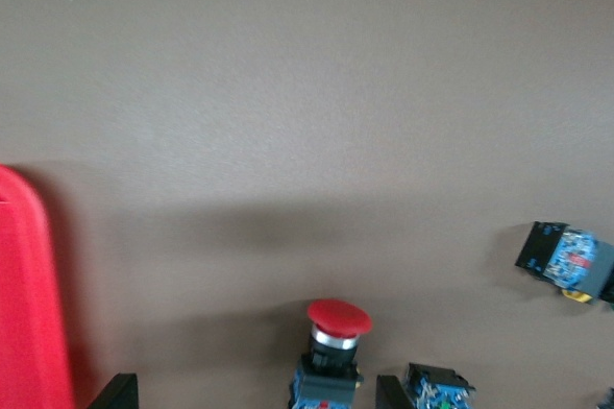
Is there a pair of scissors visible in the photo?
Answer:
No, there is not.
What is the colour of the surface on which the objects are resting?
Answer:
The surface is grey.
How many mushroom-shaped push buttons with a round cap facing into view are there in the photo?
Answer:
There is one.
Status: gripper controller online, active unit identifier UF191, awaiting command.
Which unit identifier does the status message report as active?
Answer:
The active unit identifier is UF191.
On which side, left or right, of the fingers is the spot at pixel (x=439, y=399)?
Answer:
right
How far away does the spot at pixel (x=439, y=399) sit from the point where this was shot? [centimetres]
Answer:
24.4 cm
